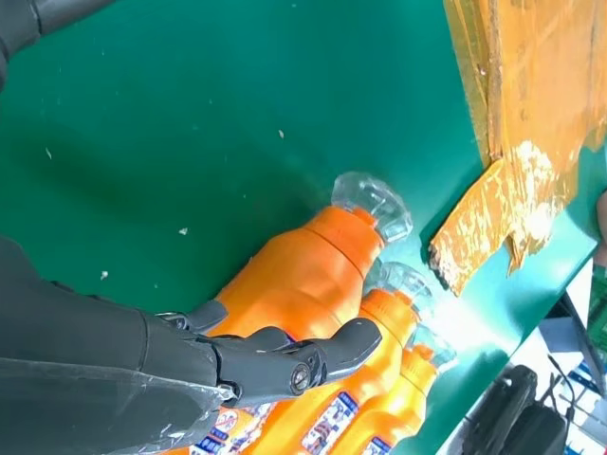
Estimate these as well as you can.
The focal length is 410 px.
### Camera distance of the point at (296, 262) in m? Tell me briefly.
Approximately 0.251 metres.

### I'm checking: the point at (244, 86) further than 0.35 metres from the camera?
Nope.

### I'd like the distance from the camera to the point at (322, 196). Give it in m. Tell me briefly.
Its depth is about 0.315 metres.

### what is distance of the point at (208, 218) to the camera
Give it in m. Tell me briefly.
Maybe 0.258 metres.

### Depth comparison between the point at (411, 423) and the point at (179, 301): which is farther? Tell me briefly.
Farther: the point at (411, 423)

